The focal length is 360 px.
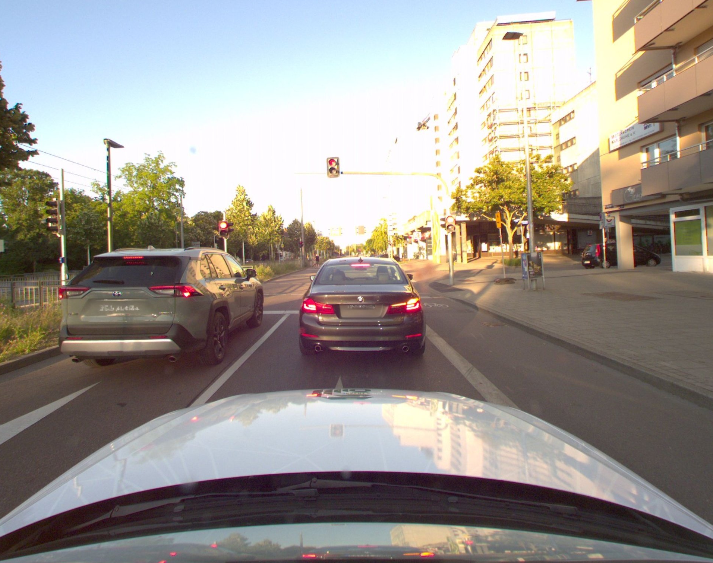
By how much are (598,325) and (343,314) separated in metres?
4.90

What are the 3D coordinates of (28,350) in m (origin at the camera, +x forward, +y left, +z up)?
(5.39, 5.08, -1.05)

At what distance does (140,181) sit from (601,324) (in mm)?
69286

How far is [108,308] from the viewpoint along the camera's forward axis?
4.26 metres

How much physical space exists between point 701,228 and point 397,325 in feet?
51.0

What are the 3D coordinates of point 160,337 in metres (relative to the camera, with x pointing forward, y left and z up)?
(4.19, 2.33, -0.65)

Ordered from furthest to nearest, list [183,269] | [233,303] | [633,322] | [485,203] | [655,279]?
[485,203] → [655,279] → [633,322] → [233,303] → [183,269]

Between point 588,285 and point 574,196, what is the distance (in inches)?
1785

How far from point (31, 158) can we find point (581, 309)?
38.7ft

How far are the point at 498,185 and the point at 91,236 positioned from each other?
3300 centimetres

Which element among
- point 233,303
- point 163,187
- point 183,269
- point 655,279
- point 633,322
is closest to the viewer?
point 183,269

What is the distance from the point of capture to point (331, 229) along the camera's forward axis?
74579 mm

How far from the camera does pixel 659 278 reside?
521 inches

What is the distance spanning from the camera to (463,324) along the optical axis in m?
7.91

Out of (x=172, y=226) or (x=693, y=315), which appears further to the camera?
(x=172, y=226)

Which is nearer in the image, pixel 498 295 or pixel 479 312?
pixel 479 312

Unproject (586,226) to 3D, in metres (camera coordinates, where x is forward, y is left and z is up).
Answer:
(40.29, -24.67, 6.01)

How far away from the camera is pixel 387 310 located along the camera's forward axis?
15.4 feet

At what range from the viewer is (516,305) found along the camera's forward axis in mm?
9276

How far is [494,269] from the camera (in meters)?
26.5

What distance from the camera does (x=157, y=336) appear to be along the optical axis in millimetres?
4234

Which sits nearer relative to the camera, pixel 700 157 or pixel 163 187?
pixel 700 157

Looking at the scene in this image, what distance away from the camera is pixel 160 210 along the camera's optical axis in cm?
6338
